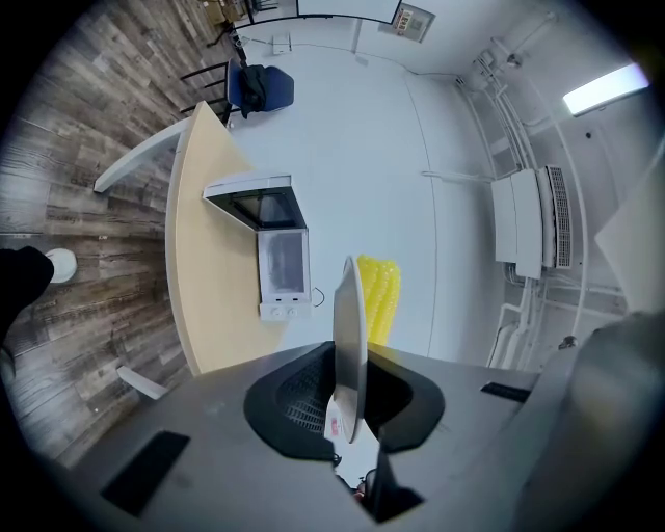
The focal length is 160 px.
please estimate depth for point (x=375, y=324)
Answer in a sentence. It's 11.9 centimeters away.
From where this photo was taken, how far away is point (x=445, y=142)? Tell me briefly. Estimated at 118.2 centimeters.
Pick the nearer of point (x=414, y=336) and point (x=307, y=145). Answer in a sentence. Point (x=307, y=145) is closest.
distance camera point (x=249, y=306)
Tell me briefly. Around 56.7 centimeters.
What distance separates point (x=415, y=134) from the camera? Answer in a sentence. It's about 115.7 centimeters away.
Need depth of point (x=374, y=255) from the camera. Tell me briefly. 122.1 centimeters or so.
